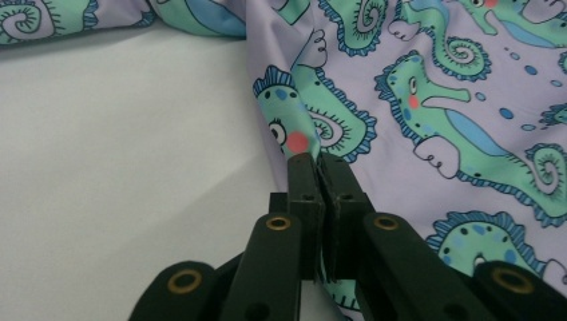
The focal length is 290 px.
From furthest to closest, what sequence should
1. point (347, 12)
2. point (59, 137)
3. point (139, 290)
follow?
point (347, 12)
point (59, 137)
point (139, 290)

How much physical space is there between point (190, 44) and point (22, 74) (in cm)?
7.5

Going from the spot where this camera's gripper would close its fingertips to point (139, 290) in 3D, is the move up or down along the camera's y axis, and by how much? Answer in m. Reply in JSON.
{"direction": "down", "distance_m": 0.037}

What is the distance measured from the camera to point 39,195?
0.344ft

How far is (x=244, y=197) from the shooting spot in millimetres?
117

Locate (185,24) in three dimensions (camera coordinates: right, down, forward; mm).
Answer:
(-52, -72, 153)

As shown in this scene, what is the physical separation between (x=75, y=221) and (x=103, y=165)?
0.076ft

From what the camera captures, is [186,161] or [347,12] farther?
[347,12]

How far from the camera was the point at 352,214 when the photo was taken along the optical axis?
0.07 m

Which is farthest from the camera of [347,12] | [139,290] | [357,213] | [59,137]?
[347,12]

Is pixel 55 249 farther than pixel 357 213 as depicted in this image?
Yes

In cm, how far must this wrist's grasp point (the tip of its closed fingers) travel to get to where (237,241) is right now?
3.7

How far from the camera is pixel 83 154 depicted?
4.52 inches

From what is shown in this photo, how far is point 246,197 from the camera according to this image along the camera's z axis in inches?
4.60

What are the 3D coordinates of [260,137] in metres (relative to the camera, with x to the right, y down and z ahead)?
(-0.010, -0.010, 0.131)

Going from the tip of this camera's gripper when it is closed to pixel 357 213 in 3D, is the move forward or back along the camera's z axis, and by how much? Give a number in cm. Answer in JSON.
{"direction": "back", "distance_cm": 3.8}

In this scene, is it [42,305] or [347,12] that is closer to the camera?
[42,305]

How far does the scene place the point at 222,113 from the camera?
135mm

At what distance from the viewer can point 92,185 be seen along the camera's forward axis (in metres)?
0.11

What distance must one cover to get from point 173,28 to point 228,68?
0.04 m

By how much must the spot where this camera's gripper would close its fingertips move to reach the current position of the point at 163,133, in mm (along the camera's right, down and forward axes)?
(-62, -18, 13)

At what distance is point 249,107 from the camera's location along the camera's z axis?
13.9 cm

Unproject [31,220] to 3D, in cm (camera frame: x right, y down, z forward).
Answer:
(-8.8, 2.1, 10.1)

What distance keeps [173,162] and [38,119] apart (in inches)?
2.32

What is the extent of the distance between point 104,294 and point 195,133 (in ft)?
0.22

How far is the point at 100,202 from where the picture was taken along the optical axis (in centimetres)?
10.7

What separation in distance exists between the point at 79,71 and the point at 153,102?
3.9 centimetres
